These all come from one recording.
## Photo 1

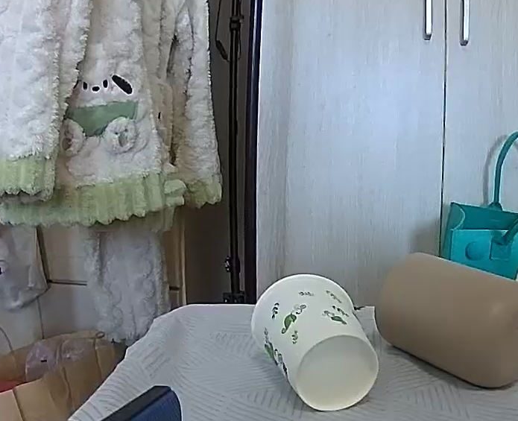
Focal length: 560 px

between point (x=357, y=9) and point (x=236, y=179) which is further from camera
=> Point (x=236, y=179)
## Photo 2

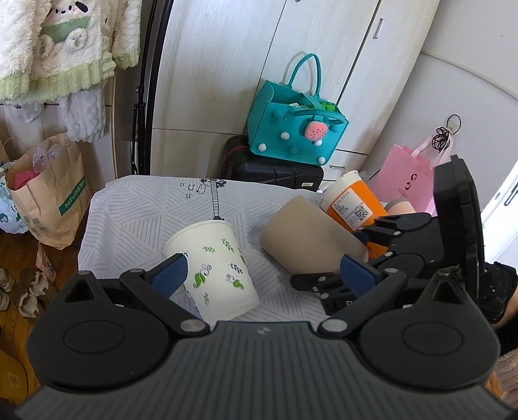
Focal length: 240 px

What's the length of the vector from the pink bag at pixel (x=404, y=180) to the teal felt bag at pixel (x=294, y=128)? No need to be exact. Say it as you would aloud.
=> Fifty-five centimetres
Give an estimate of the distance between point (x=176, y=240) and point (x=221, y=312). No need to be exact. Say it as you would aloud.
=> Seven centimetres
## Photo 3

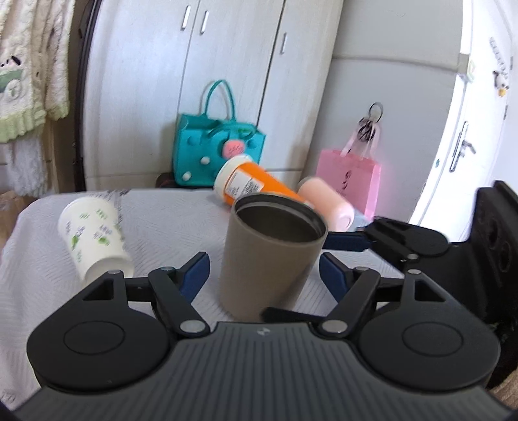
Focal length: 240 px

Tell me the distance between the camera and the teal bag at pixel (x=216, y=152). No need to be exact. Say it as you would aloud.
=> Seventy-five centimetres
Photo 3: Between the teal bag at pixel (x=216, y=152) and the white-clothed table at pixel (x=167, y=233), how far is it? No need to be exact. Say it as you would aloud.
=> Fifty centimetres
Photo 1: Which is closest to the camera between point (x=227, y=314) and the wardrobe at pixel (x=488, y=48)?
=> Point (x=227, y=314)
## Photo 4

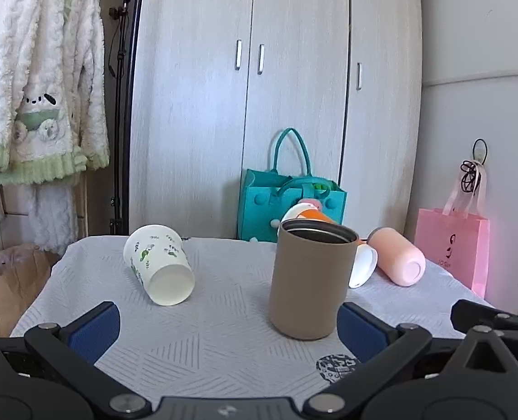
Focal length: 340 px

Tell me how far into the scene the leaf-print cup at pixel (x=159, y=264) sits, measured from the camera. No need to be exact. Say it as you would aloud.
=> Thirty-two centimetres
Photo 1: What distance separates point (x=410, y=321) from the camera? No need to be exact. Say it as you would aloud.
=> Thirty-seven centimetres
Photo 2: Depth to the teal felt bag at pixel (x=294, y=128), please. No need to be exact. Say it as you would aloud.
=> Seventy centimetres
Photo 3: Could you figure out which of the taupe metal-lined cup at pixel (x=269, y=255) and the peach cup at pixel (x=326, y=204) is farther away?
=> The peach cup
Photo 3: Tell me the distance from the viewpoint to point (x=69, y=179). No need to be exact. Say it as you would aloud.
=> Eighty-seven centimetres
